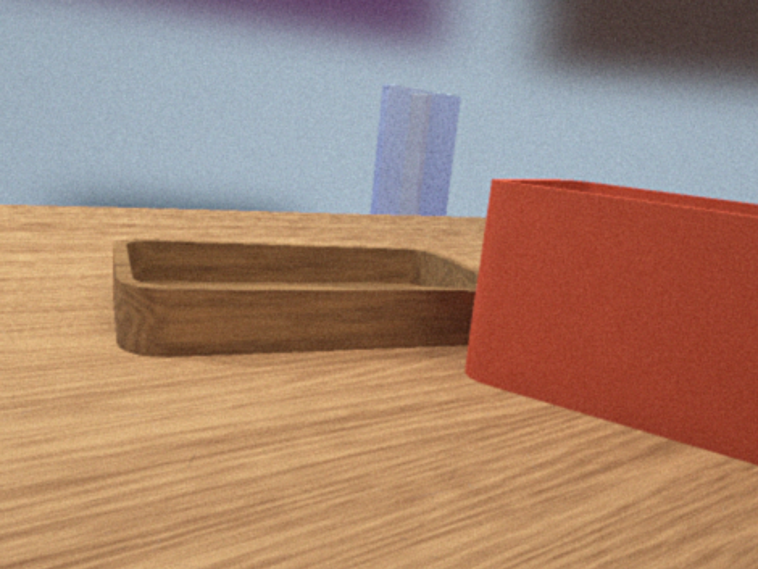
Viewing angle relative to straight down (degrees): 77°
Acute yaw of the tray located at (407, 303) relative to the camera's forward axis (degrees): 67°
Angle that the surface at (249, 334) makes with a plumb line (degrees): 0°
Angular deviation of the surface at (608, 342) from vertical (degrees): 0°
